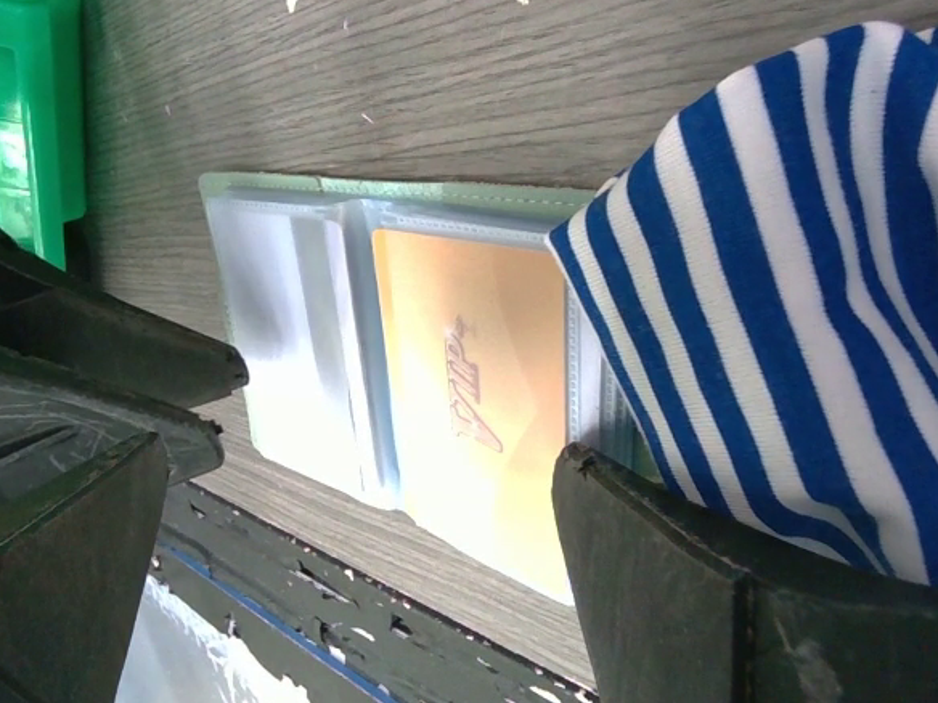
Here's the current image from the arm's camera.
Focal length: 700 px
[request] Is the tan-gold credit card seen at (471,294) found on the right side of the jaws from the camera's view?
[reply] Yes.
[request] The striped cloth seen at (811,259) - right of the hand or not?
[reply] Yes.
[request] What's the distance to the tan-gold credit card seen at (471,294) from the camera position? Give it in inches.
[reply] 6.0
